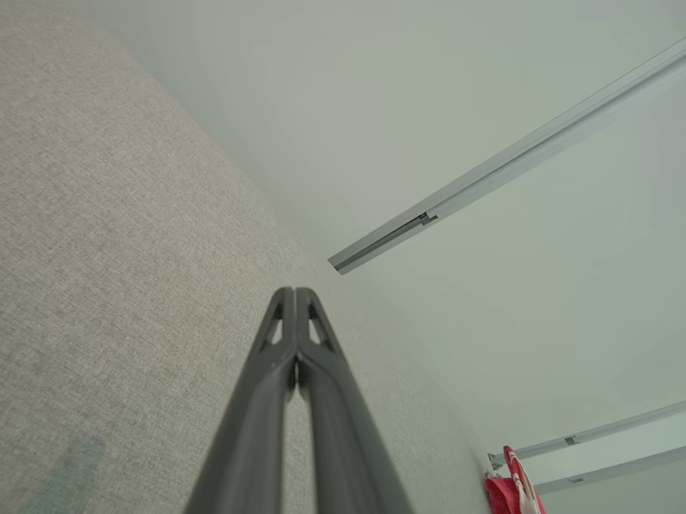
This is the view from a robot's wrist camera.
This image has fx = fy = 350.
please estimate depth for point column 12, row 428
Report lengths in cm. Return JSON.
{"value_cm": 11.7}
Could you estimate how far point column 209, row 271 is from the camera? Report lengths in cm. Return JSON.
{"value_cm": 25.7}
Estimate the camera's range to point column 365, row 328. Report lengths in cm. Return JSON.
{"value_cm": 45.9}
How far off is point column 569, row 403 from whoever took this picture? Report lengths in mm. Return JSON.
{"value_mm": 1157}
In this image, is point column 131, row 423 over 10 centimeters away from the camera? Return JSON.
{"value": true}
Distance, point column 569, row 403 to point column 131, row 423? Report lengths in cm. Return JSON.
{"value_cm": 135.7}
